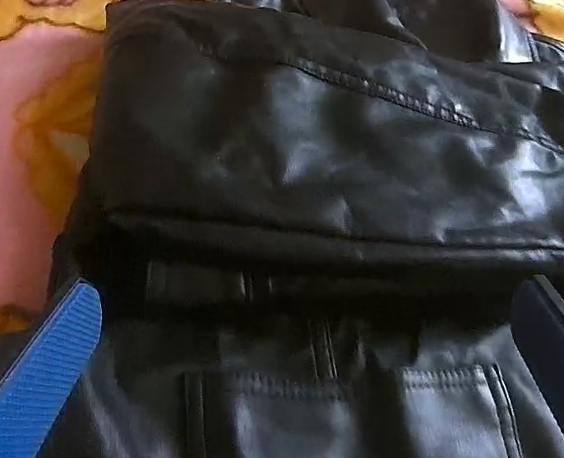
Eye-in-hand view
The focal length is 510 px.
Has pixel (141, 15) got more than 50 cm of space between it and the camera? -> nope
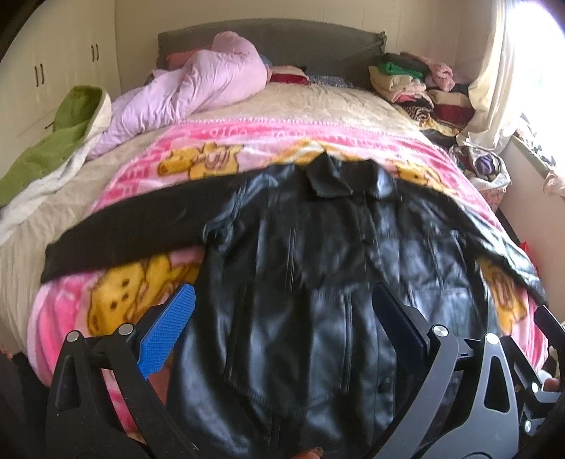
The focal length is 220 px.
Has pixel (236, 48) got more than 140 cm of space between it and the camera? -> nope
